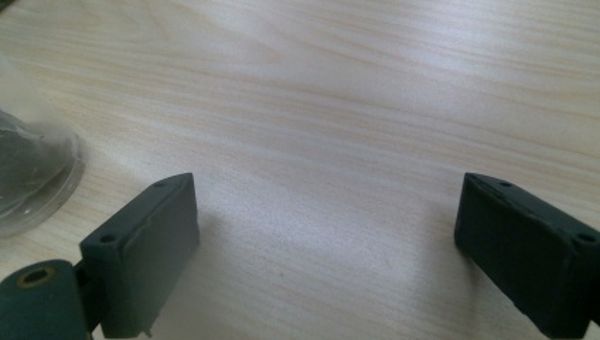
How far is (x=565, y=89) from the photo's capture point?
14.1 centimetres

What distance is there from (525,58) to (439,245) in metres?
0.110

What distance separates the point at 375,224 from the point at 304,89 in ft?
0.226

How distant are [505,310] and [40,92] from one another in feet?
0.692

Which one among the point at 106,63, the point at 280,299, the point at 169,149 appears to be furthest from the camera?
the point at 106,63

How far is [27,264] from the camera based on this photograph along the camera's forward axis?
108mm

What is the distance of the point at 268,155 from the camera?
12.7 centimetres

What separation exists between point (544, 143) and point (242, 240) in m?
0.130

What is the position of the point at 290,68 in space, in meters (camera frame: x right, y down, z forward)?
(-0.004, -0.049, 0.148)

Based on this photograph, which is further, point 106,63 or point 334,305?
point 106,63

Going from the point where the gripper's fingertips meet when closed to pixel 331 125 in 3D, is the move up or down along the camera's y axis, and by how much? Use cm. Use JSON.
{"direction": "up", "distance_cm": 2.6}

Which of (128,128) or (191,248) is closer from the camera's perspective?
(191,248)

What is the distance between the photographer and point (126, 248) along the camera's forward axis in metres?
0.060

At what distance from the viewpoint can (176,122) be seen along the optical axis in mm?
135

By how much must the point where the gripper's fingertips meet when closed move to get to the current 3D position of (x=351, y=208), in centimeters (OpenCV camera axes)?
(1.1, 0.8, 0.4)

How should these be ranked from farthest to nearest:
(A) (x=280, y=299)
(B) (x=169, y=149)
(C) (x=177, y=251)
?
(B) (x=169, y=149) > (A) (x=280, y=299) > (C) (x=177, y=251)

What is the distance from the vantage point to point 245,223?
0.114m

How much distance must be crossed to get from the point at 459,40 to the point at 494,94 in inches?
1.42

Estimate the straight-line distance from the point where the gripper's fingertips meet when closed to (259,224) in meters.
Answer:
0.027

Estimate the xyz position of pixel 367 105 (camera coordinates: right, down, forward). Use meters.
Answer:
(0.030, -0.029, 0.138)

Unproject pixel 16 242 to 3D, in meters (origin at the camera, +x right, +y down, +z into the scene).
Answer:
(-0.103, 0.027, 0.112)

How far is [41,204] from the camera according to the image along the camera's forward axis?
0.116 m

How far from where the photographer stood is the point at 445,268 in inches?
4.18

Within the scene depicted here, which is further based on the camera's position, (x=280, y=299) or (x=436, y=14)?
(x=436, y=14)

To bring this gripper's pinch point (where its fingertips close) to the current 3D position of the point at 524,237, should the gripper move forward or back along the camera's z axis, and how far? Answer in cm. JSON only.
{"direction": "back", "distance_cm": 4.6}

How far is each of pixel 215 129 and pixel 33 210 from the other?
2.91 inches

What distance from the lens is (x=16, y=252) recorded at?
110 mm
